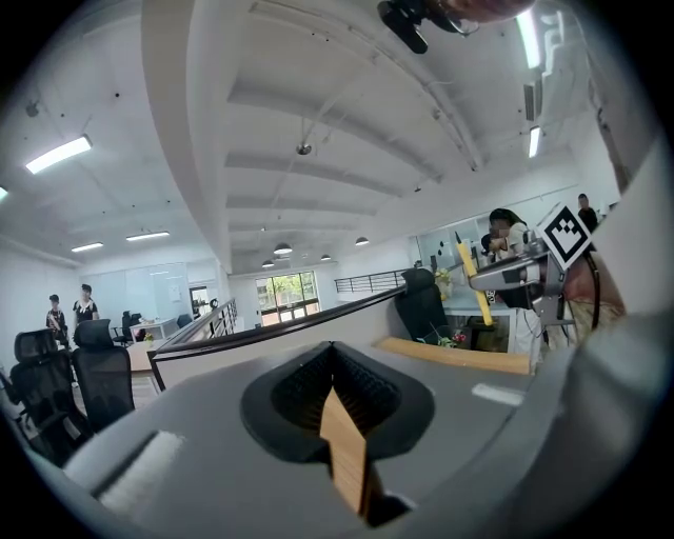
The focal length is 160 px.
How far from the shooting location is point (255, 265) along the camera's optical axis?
656.3 centimetres

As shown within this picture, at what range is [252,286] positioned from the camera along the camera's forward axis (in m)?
6.568

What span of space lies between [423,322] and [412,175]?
477.6 cm

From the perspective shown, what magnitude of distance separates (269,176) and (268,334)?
373.3 cm

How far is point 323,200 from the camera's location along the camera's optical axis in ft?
16.457

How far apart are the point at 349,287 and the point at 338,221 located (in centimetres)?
289.7

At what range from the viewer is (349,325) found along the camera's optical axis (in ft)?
2.892

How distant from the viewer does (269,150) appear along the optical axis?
2.521 meters

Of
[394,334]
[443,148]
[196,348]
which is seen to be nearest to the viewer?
[196,348]

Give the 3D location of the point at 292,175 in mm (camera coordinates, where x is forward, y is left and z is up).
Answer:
(3412, 995, 2187)

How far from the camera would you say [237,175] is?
288.5cm

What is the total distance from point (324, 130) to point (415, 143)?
201.0 cm

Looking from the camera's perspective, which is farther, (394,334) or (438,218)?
(438,218)

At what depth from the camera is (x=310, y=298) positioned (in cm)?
719.7

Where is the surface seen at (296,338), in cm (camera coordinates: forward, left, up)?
(71.4, 18.1, -34.6)

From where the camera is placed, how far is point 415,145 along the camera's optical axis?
2.790 m

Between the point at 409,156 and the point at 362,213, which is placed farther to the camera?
the point at 362,213

